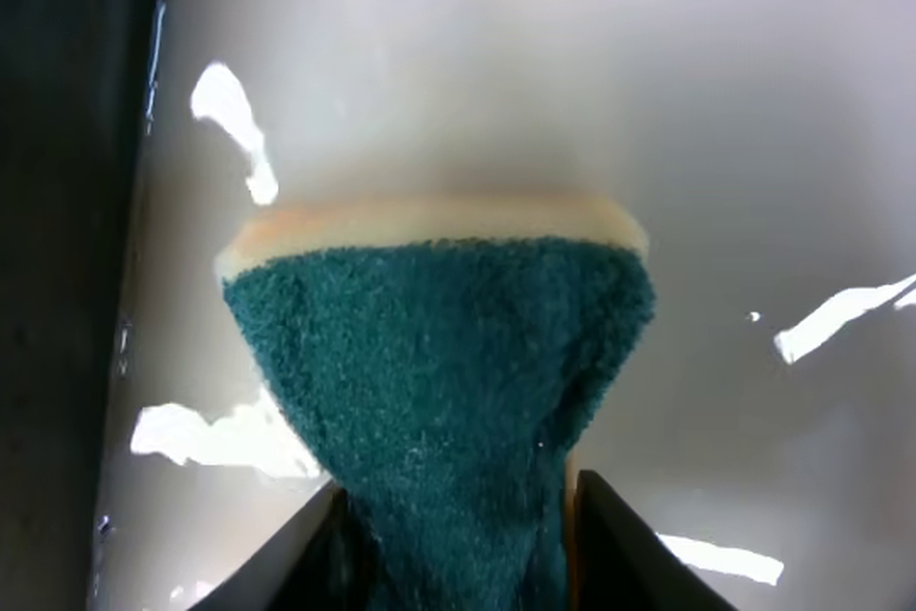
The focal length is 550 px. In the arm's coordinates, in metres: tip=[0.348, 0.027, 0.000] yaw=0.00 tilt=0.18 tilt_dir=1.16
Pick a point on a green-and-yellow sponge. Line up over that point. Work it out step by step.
Green-and-yellow sponge: pixel (441, 367)
Where the gripper would land: (463, 501)
Offset right in the image ≈ -0.004 m
Offset up in the image ≈ 0.033 m
Image right, in the arm's axes = (cos(yaw), sin(yaw)) = (cos(0.00), sin(0.00)) = (1.000, 0.000)
Image up, in the arm's axes = (-sin(yaw), cos(yaw)) = (0.000, 1.000)
Move = offset right × image right + offset up × image up = -0.004 × (1.000, 0.000) + 0.033 × (0.000, 1.000) = (-0.004, 0.033) m
Target = tip + move = (0.348, 0.027) + (-0.004, 0.033) = (0.344, 0.060) m
Length of the move = √((-0.004)² + 0.033²) = 0.033 m
Lined up before the move (within 0.02 m)? 0.033 ≥ 0.02, so no
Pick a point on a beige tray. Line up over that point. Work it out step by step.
Beige tray: pixel (774, 153)
Where the gripper would land: (463, 501)
Offset right in the image ≈ 0.049 m
Offset up in the image ≈ 0.059 m
Image right, in the arm's axes = (cos(yaw), sin(yaw)) = (cos(0.00), sin(0.00)) = (1.000, 0.000)
Image up, in the arm's axes = (-sin(yaw), cos(yaw)) = (0.000, 1.000)
Move = offset right × image right + offset up × image up = 0.049 × (1.000, 0.000) + 0.059 × (0.000, 1.000) = (0.049, 0.059) m
Target = tip + move = (0.348, 0.027) + (0.049, 0.059) = (0.397, 0.086) m
Length of the move = √(0.049² + 0.059²) = 0.077 m
Lined up before the move (within 0.02 m)? 0.077 ≥ 0.02, so no
